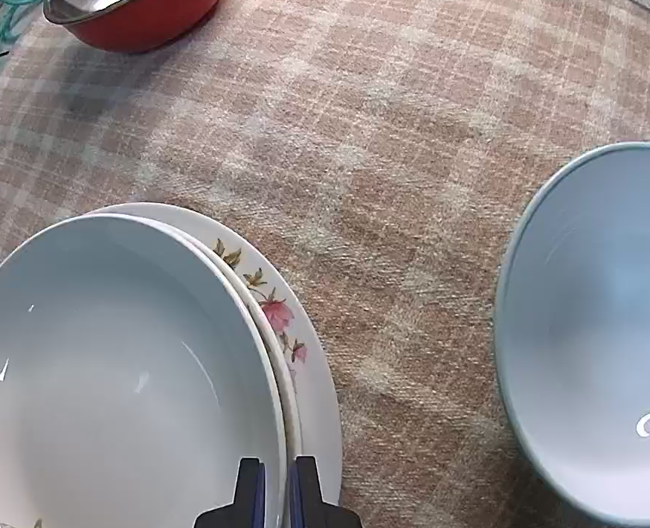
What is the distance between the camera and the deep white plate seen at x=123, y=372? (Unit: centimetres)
17

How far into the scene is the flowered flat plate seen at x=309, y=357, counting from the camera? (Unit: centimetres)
15

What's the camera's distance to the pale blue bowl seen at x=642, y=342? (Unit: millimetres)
141

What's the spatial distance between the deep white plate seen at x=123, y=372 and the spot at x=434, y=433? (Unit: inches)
5

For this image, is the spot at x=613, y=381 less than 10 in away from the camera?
Yes

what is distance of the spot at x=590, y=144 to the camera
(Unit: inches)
7

